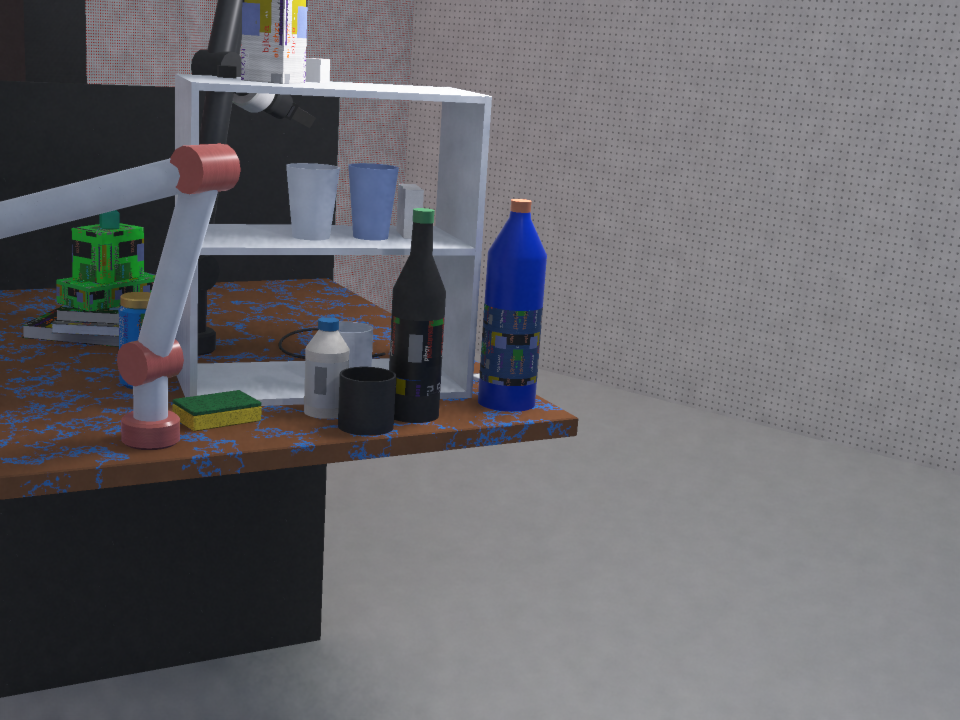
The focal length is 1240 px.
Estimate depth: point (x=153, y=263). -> 2.54 m
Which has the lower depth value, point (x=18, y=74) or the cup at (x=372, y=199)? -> the cup at (x=372, y=199)
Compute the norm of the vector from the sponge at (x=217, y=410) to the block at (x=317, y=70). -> 0.54 m
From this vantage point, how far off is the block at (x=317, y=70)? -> 1.86 m
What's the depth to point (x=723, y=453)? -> 4.50 m
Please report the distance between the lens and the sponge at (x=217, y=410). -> 1.69 m
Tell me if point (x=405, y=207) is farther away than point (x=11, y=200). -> yes
